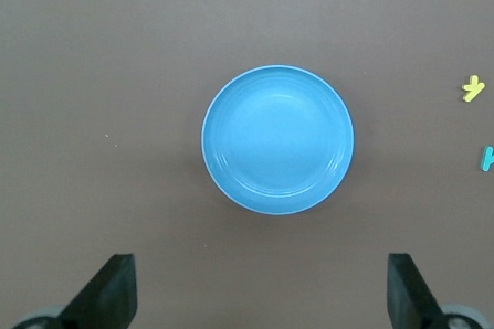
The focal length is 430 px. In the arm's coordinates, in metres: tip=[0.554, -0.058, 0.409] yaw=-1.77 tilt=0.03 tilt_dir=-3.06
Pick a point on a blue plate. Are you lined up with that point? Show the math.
Blue plate: at (277, 125)
Where the gripper would land: (279, 112)
Error right in the image ≈ -0.003 m
Error up in the image ≈ -0.017 m
Image right, in the arm's axes = (cos(yaw), sin(yaw)) = (cos(-1.77), sin(-1.77)) = (-0.198, -0.980)
Image up, in the arm's axes = (-sin(yaw), cos(yaw)) = (0.980, -0.198)
Move = error right × image right + error up × image up = -0.003 × (-0.198, -0.980) + (-0.017) × (0.980, -0.198) = (-0.016, 0.006) m
Target = tip + move = (0.554, -0.058) + (-0.016, 0.006) = (0.538, -0.052) m
Length of the move = √((-0.016)² + 0.006²) = 0.017 m
Lined up (within 0.02 m)? 0.017 < 0.02, so yes
